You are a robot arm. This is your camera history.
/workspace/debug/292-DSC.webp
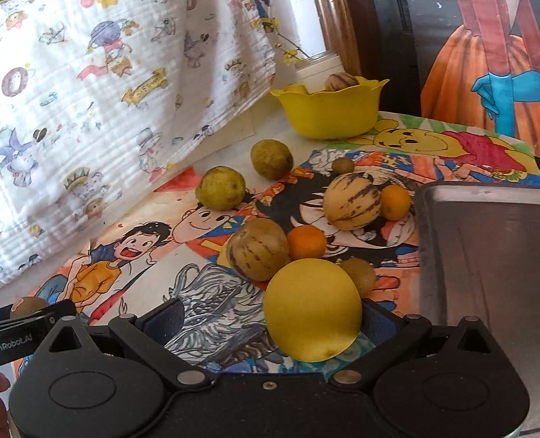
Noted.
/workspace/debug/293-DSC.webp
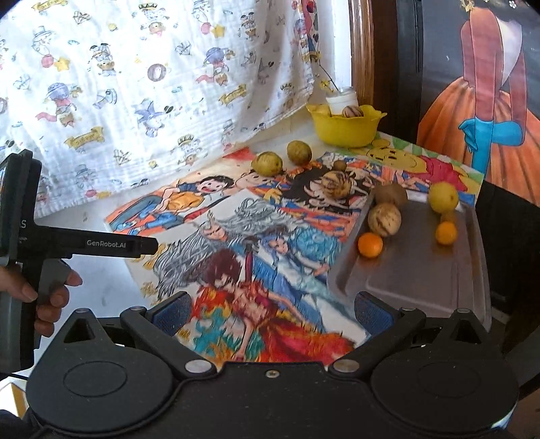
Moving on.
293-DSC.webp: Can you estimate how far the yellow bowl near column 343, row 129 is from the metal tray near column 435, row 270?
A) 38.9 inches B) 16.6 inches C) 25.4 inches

B) 16.6 inches

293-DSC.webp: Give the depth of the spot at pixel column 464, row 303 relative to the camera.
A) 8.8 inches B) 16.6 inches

A) 8.8 inches

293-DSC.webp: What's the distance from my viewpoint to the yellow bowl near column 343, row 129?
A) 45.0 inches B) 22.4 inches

B) 22.4 inches

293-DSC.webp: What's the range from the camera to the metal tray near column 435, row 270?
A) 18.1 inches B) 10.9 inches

B) 10.9 inches

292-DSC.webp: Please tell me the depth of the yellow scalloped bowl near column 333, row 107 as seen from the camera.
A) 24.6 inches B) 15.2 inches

B) 15.2 inches

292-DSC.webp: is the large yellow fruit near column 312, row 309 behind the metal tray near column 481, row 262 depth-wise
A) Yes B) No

B) No

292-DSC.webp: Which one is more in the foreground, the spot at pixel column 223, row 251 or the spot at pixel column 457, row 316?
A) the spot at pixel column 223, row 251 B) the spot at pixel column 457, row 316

B) the spot at pixel column 457, row 316

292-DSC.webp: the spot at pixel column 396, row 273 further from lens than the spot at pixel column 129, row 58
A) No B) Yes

A) No

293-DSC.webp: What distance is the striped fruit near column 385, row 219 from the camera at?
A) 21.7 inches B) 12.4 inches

B) 12.4 inches

